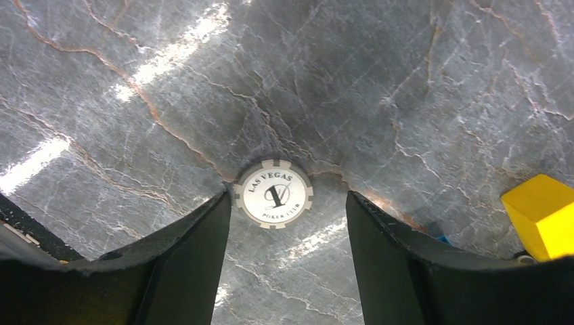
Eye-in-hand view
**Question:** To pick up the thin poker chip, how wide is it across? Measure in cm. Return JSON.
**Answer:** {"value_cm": 3.8}

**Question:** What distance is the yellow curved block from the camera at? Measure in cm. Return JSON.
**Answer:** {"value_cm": 14.8}

